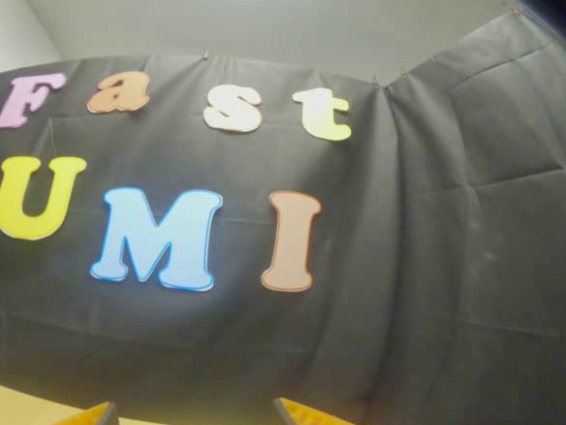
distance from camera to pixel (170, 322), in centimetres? 66.9 cm
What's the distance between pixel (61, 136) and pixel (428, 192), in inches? 44.9 in
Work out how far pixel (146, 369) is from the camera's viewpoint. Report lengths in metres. 0.611 m
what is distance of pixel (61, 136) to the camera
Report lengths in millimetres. 774 mm
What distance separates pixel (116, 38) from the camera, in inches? 73.2 in
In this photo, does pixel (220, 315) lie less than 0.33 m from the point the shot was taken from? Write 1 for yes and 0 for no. 0
